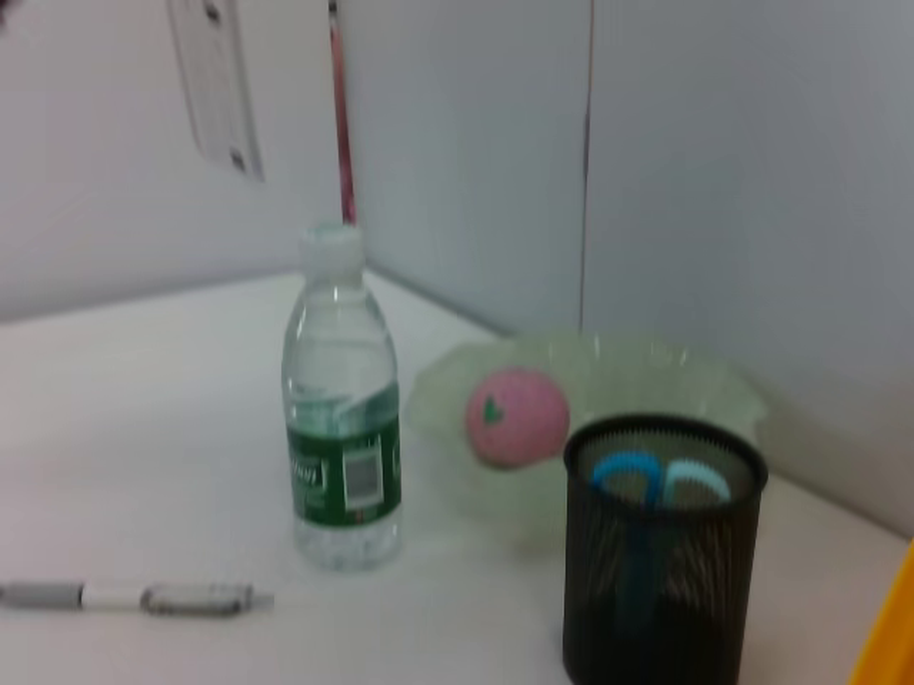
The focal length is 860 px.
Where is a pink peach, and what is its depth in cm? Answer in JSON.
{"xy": [517, 418], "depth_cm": 53.7}
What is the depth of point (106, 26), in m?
0.806
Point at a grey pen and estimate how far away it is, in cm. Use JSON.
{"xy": [136, 595], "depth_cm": 44.5}
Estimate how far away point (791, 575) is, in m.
0.462
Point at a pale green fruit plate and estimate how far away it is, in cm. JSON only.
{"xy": [714, 384], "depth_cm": 56.5}
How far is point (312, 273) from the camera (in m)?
0.413
